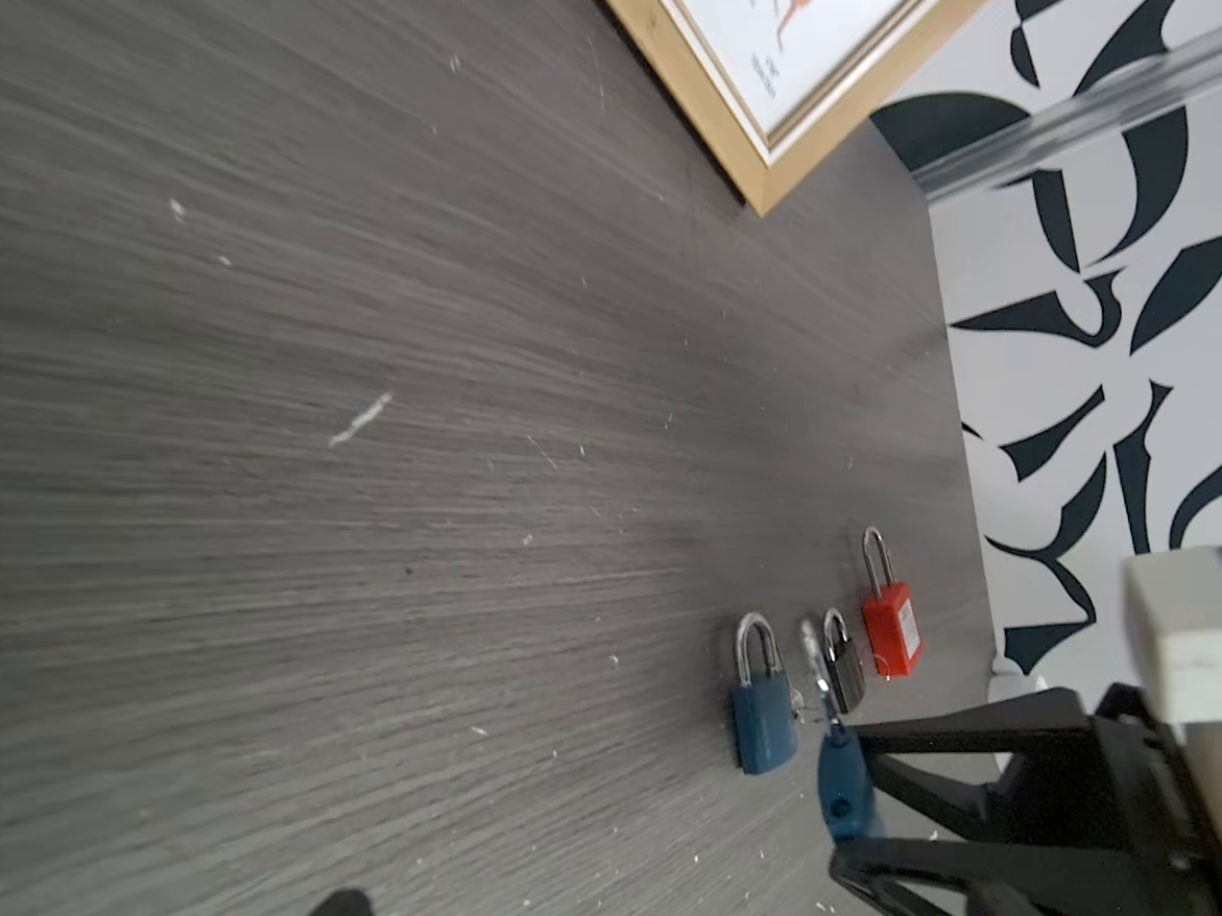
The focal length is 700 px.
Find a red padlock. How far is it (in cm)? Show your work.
Pixel: (891, 615)
Endpoints: (867, 528), (904, 676)
Span in the image = sqrt((904 - 867)**2 + (676 - 528)**2) = 153 px
Physical span ~ 9.2 cm
Depth = focal length * physical span / span in the image = 700 * 9.2 / 153 = 42.1 cm
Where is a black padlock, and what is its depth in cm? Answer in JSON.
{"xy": [836, 649], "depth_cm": 38.9}
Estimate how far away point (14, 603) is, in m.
0.124
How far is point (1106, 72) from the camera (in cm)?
68.2
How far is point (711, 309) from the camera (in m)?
0.343
